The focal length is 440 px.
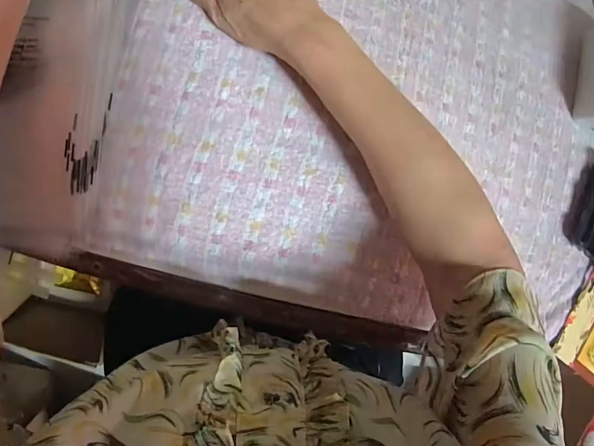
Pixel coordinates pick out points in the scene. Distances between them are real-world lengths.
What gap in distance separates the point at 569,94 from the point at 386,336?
0.333 meters

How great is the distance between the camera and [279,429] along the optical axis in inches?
9.86

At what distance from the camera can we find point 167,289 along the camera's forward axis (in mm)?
354

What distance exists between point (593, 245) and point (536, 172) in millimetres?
119

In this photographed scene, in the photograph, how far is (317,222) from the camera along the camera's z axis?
1.241 feet

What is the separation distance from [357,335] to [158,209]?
0.212 metres

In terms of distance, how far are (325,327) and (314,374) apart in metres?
0.083

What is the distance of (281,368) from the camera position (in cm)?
31.0

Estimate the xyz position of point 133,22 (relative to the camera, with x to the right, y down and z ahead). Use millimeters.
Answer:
(-136, -175, 329)

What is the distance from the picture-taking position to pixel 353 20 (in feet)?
1.194

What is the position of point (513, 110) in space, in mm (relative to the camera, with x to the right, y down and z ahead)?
(228, -111, 401)

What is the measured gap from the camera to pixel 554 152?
41.1cm

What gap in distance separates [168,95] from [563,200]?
0.423m

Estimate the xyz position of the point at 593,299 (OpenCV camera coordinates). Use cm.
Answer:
(36.8, 9.2, 43.7)

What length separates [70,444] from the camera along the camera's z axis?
17.5cm

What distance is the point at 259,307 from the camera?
373 millimetres

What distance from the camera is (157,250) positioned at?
1.163 ft
